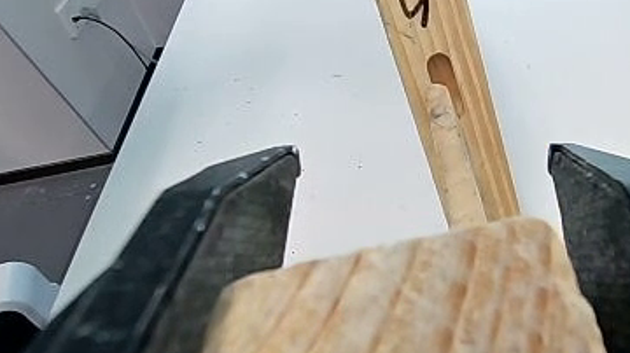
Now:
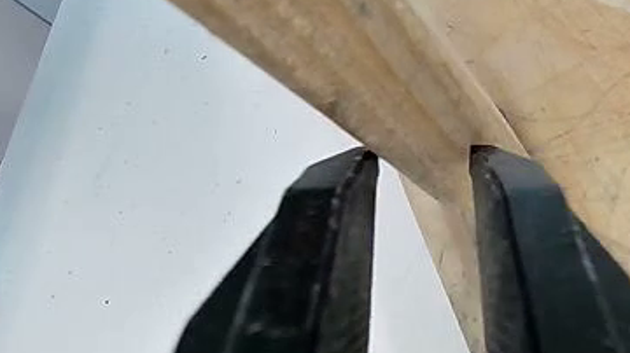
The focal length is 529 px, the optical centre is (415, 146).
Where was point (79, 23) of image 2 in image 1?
[142, 168]
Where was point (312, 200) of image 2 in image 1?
on the gripper
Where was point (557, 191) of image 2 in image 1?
on the gripper
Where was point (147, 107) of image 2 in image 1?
hidden
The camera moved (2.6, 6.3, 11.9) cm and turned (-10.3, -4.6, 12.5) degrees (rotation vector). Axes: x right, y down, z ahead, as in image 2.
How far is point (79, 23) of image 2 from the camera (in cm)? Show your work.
Same point in image 1: (142, 168)
Lens distortion: small
With the camera's turn undone = (142, 168) rotated by (10.3, 4.6, -12.5) degrees = (194, 126)
Parallax in x = 194 - 79 = 115 px
Pixels from centre = 194 - 415 = -221 px
Depth = (focal length × move right - pixels from centre × move ahead) / parallax = (529 × 2.6 - (-221) × 11.9) / 115 = (1375.4 - (-2629.9)) / 115 = 4005.3 / 115 = 34.8 cm
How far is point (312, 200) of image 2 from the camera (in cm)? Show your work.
Same point in image 1: it moves with the camera, so can't triangulate
Depth by eye ≈ 7.7 cm
